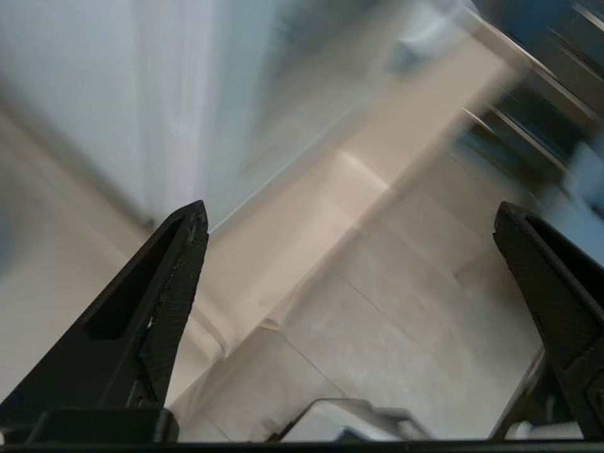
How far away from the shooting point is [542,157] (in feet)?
6.700

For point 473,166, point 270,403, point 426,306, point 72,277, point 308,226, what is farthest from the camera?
point 473,166

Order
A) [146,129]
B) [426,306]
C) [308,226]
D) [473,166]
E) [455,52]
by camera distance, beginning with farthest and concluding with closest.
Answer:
1. [473,166]
2. [426,306]
3. [455,52]
4. [308,226]
5. [146,129]

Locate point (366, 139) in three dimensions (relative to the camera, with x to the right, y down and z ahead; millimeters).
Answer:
(97, -130, 613)

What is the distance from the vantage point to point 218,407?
45.97 inches

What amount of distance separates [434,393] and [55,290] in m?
1.399

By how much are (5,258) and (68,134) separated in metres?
0.135

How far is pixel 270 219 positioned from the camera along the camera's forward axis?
489 millimetres

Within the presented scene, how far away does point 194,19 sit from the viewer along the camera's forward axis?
0.224 m

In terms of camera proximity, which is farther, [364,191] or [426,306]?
[426,306]

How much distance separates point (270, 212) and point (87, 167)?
0.655ft

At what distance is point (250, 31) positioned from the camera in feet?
0.854

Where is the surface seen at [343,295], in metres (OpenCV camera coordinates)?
(0.153, 0.251, 1.493)

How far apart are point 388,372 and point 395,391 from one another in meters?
0.067

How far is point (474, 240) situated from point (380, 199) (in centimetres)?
148.0

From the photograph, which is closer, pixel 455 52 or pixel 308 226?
pixel 308 226

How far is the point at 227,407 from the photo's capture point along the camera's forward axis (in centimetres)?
118.1

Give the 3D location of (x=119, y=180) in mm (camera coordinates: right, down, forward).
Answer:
(-180, -46, 413)

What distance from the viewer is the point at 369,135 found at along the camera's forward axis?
61.9cm

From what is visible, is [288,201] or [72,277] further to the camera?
[288,201]

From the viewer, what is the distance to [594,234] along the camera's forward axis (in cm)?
133.9

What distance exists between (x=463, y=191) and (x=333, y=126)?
1619mm

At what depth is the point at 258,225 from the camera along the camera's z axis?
481 mm
